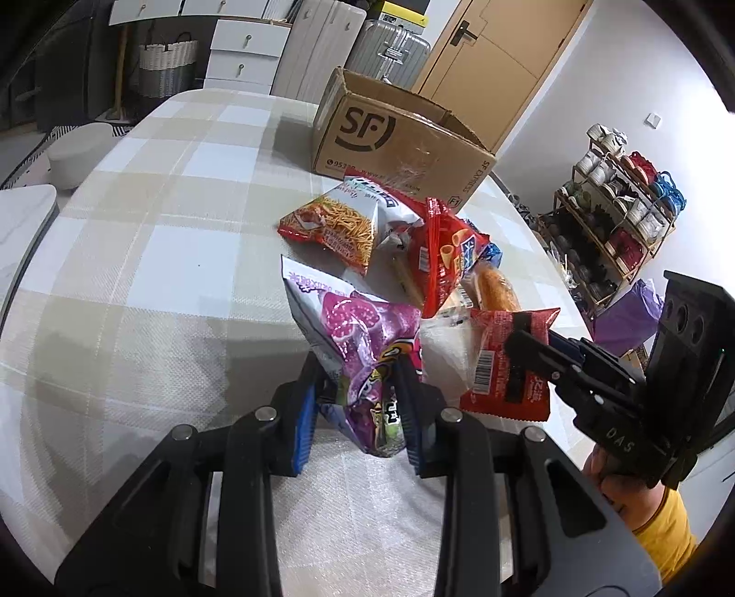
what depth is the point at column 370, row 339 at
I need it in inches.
It's about 4.2 in away.
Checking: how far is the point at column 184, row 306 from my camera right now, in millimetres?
Around 169 mm.
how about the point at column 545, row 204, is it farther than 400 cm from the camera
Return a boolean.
false
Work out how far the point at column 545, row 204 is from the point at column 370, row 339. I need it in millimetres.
Roughly 2559 mm in a straight line.
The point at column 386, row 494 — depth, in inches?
5.6 in or so.
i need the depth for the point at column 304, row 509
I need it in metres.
I'd estimate 0.122 m.
